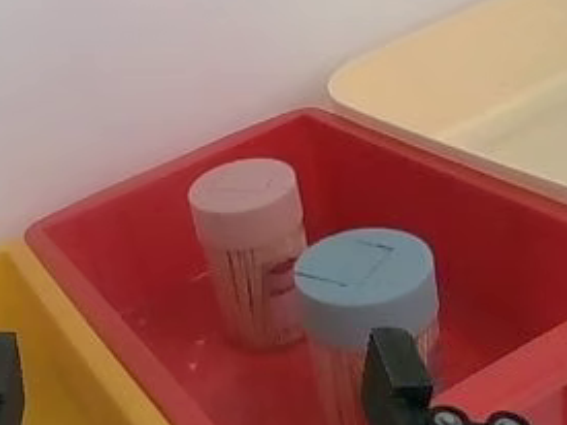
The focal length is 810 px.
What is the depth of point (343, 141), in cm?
44.7
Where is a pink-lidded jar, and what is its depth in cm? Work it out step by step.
Position in the image: (244, 201)
Edge pixels: (236, 161), (276, 344)
Apparent span = √((276 - 236)² + (344 - 161)²) = 187 px
Physical span ≈ 9.3 cm
Depth = focal length · physical span / apparent span = 810 · 9.3 / 187 = 40.3 cm
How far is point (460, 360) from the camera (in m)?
0.367
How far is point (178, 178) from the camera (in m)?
0.455
